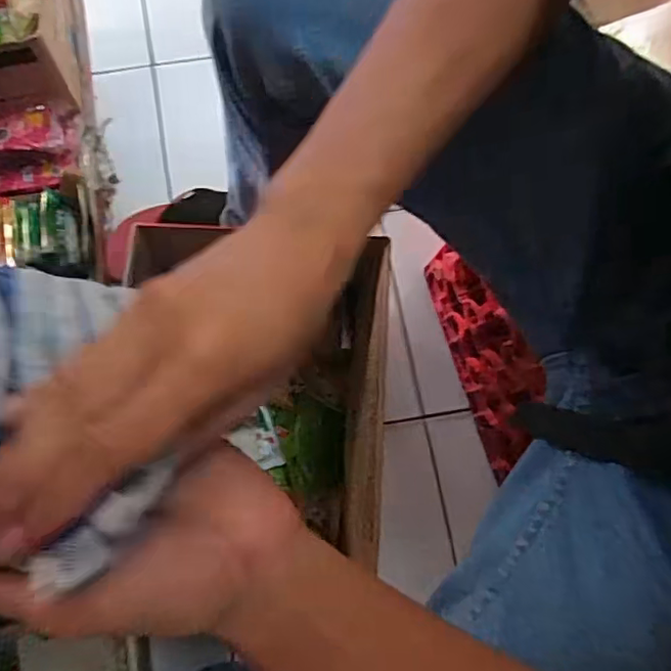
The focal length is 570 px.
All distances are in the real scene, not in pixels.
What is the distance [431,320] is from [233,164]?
0.38 m

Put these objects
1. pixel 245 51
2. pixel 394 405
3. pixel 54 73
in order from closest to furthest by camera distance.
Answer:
pixel 245 51, pixel 54 73, pixel 394 405

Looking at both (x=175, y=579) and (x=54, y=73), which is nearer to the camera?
(x=175, y=579)

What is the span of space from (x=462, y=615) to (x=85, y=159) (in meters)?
0.69

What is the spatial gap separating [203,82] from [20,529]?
80.9cm

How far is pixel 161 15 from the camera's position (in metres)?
1.09

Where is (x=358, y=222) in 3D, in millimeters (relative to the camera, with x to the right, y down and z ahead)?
(9, -53, 269)

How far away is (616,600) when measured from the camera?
0.34m

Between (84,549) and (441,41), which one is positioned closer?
(84,549)

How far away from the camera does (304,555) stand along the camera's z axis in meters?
0.22

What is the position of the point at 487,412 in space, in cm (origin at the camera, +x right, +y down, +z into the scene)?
(18.7, 9.7, 75.2)

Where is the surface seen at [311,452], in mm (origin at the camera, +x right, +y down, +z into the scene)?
(-32, 138, 680)

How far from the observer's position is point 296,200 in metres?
0.27

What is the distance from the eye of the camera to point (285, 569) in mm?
212

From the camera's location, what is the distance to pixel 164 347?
8.02 inches

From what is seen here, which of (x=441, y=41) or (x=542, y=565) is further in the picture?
(x=542, y=565)

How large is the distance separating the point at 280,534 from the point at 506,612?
0.632 ft

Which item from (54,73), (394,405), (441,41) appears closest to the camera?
(441,41)

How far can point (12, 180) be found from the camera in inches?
27.30

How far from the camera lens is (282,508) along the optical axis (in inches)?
9.25

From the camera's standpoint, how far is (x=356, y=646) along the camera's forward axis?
222 millimetres

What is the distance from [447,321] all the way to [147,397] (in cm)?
62.6

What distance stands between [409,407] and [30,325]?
621 millimetres
